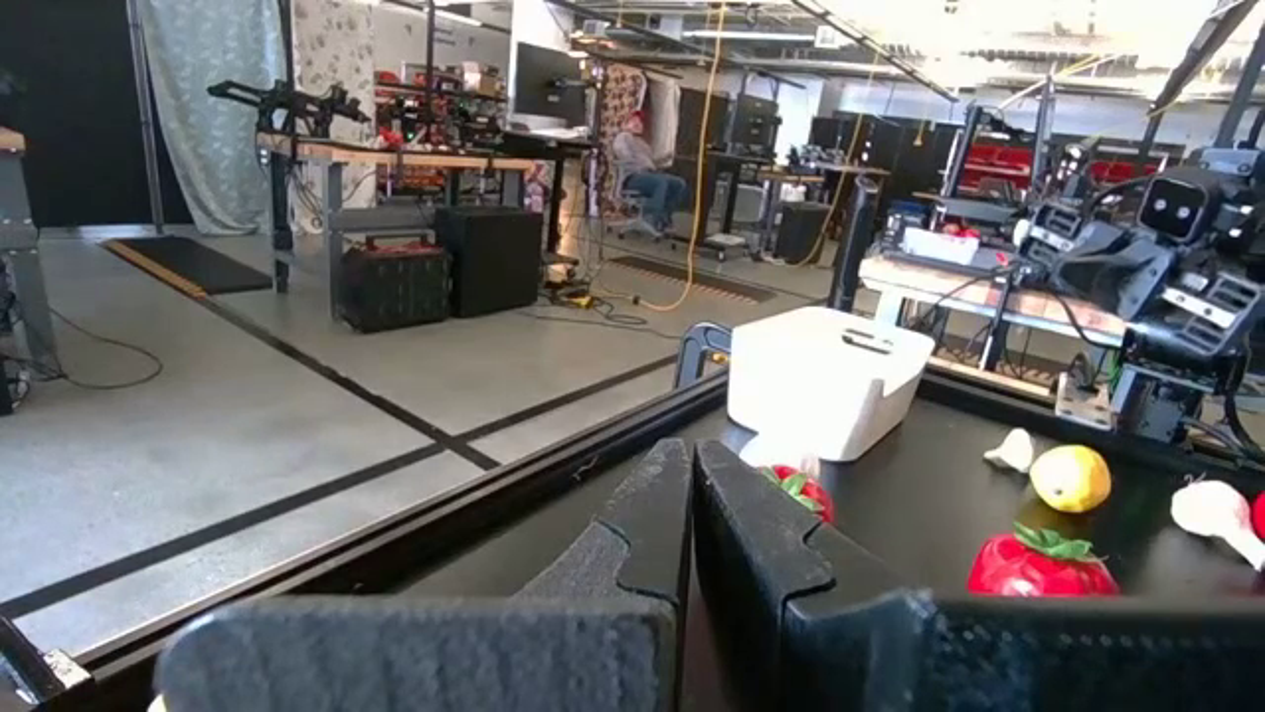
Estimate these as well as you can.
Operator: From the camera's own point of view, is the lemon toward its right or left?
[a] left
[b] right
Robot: [b] right
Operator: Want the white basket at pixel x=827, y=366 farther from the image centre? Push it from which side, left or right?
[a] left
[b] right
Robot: [a] left
